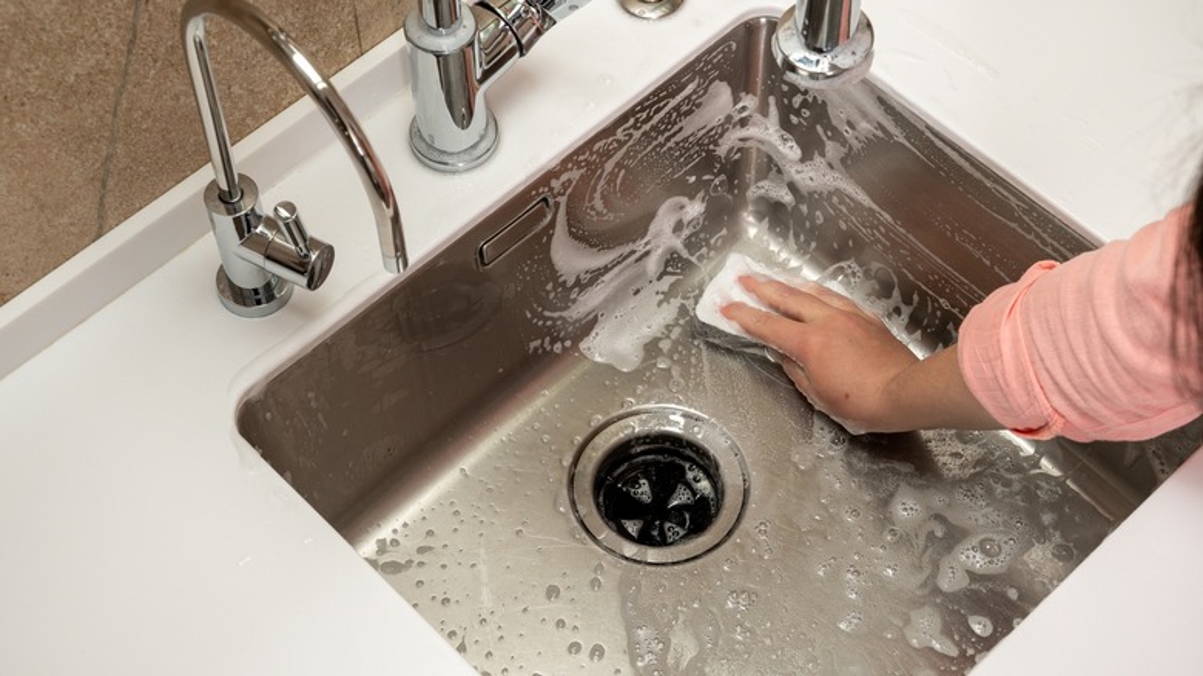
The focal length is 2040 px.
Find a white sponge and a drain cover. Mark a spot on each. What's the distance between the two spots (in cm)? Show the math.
White sponge: pixel (734, 292), depth ≈ 141.0 cm
Drain cover: pixel (659, 485), depth ≈ 138.7 cm
Difference across the image ≈ 14.2 cm
Depth difference = 141.0 - 138.7 = 2.3 cm
Total distance = √(difference across the image² + depth difference²) = √(14.2² + 2.3²) = 14.4 cm
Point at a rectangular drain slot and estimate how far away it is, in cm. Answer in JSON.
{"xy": [515, 232], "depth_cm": 129.6}
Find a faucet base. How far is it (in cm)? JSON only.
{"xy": [454, 156], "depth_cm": 126.4}
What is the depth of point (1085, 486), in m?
1.346
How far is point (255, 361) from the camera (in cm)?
118.1
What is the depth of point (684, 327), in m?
1.424
